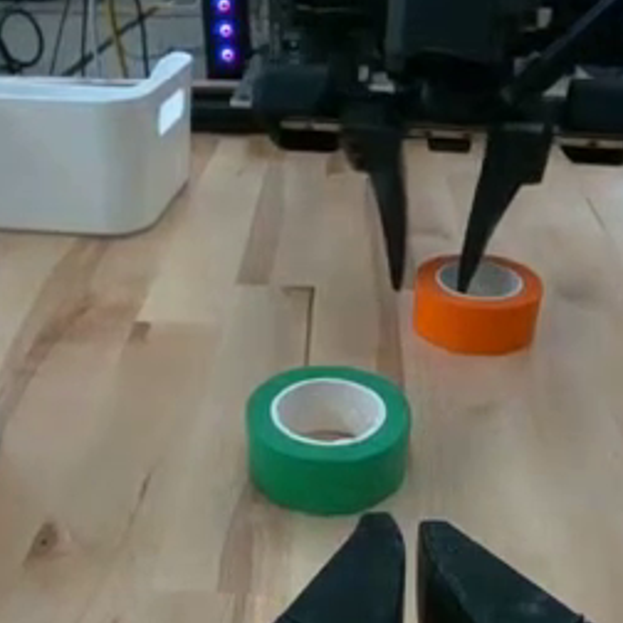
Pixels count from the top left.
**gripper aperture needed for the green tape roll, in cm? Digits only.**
5.5

